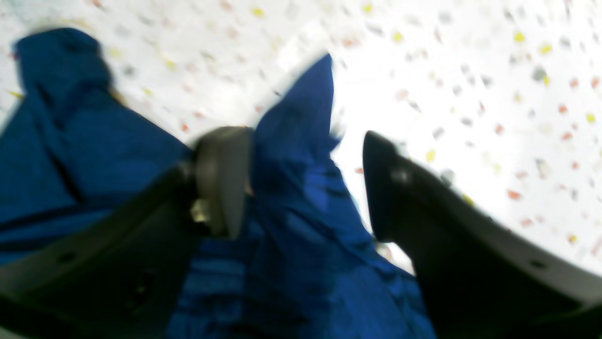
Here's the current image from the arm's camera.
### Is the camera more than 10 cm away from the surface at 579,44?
Yep.

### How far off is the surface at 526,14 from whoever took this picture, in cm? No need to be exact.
Around 22 cm.

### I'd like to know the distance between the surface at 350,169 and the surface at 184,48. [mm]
Around 188 mm.

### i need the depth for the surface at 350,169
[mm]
Around 211 mm.

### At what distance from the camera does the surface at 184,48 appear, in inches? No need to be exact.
Around 9 in.

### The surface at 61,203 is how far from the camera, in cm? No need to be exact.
Around 23 cm.

